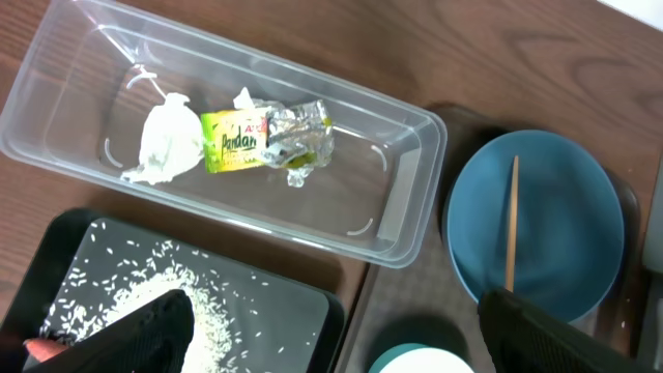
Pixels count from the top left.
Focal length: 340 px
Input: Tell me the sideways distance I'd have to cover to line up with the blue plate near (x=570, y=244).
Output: Approximately 272 millimeters right.
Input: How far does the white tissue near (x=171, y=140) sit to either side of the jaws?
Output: Probably 146 millimeters left.
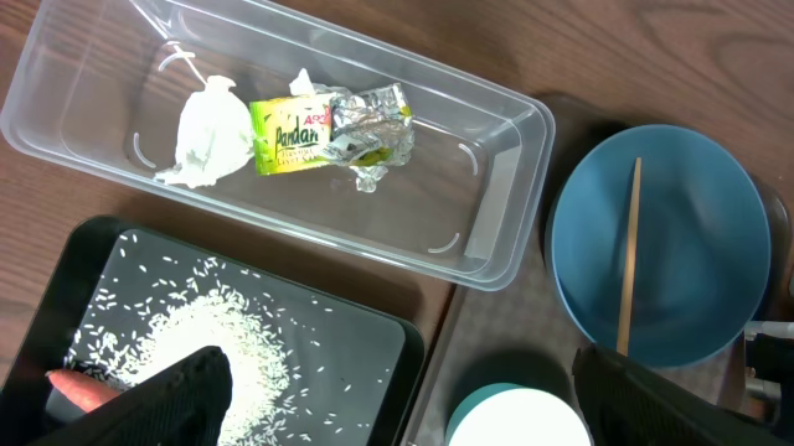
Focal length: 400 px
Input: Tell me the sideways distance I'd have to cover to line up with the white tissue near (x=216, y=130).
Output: Approximately 135 millimeters left.
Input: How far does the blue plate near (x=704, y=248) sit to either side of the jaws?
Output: Probably 287 millimeters right.
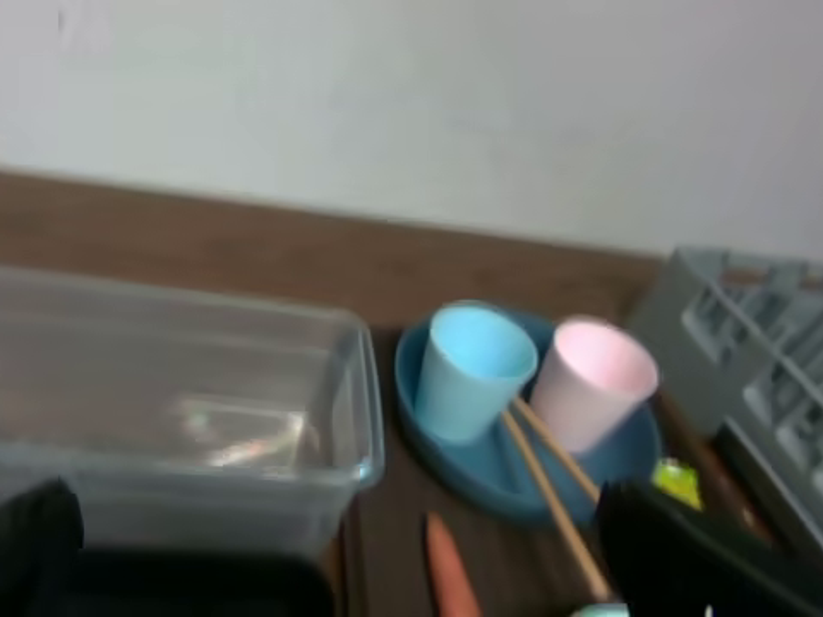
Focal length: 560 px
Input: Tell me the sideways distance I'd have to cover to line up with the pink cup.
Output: Approximately 176 millimeters right.
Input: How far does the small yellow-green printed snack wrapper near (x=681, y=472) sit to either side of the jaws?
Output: Probably 267 millimeters right.
